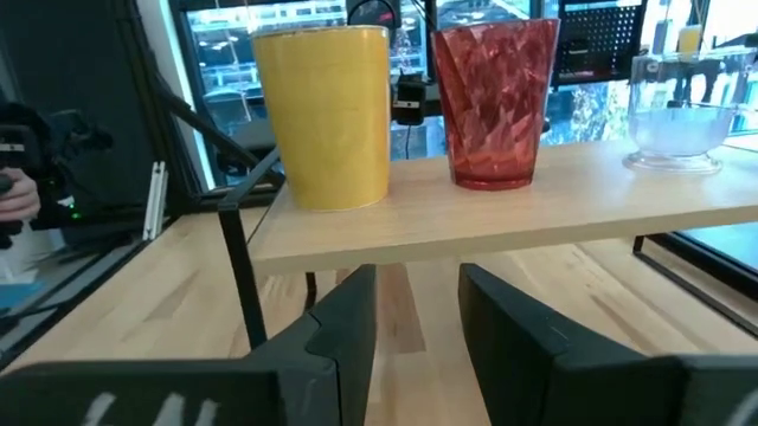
(1) Tell me whether the red translucent cup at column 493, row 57 is left or right of the end effector.
Solution: right
(2) what's the forward distance to the red translucent cup from the fingertips along the gripper's axis
(Unit: meters) Round it. Leave out the unit.
Solution: 0.18
